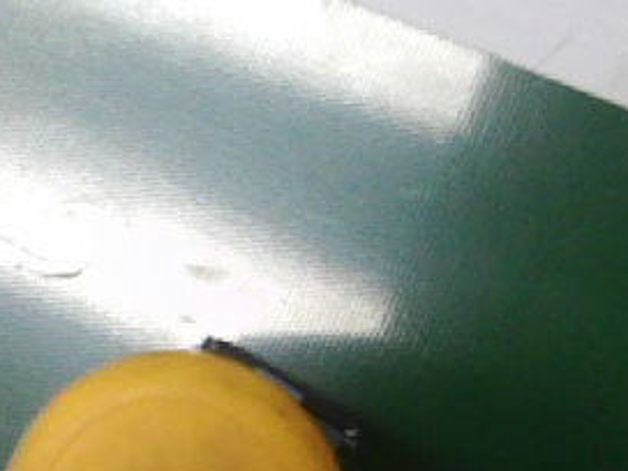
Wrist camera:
Which is the far one, pixel (190, 465) or pixel (573, 259)?
Answer: Pixel (573, 259)
Depth to pixel (5, 21), please. Use cm.
Answer: About 20.3 cm
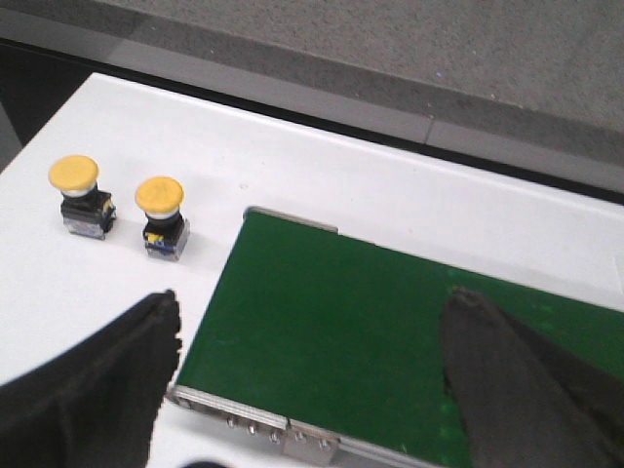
Which is the far one, pixel (214, 194) or pixel (208, 433)?
Answer: Pixel (214, 194)
Depth to pixel (599, 324), please. Use cm.
Answer: About 37.0 cm
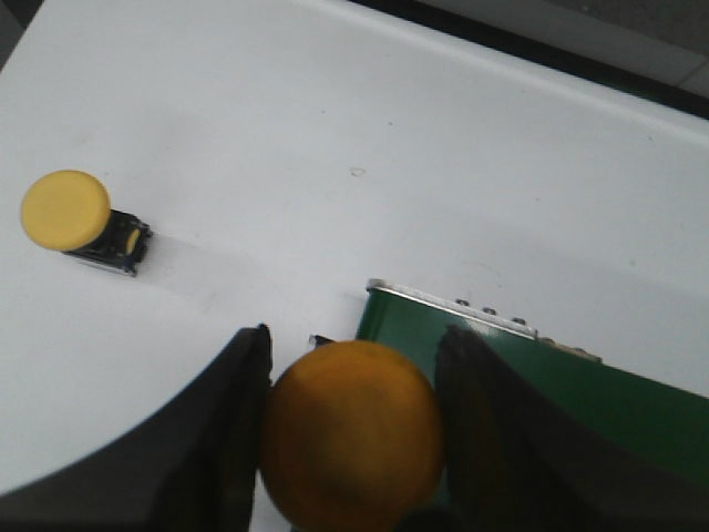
Which is the far one, pixel (218, 508) or pixel (93, 320)?
Answer: Pixel (93, 320)
Depth to pixel (134, 133), please. Use cm.
Answer: About 33.9 cm
